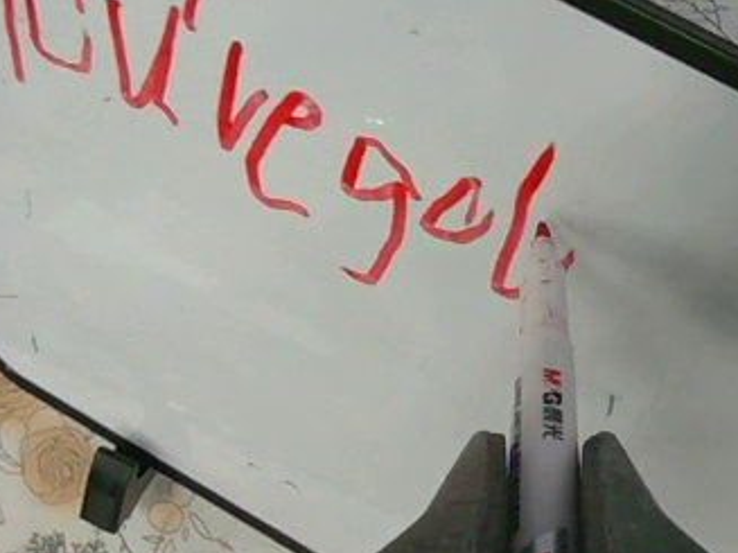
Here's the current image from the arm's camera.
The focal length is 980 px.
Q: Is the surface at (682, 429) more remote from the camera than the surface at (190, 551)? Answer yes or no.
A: no
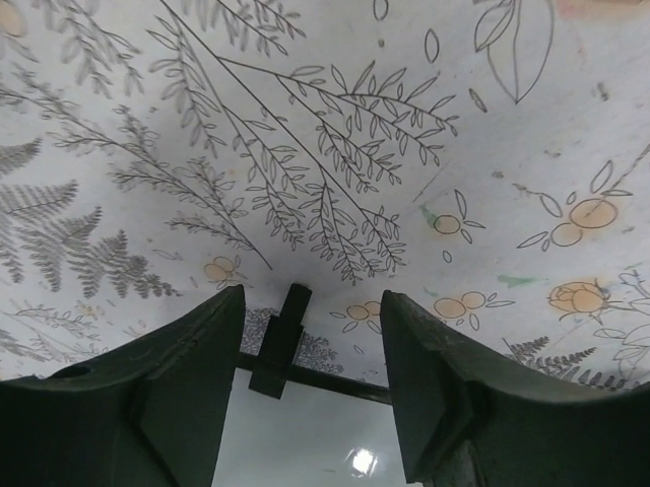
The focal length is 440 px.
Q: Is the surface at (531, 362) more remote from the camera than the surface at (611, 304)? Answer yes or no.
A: yes
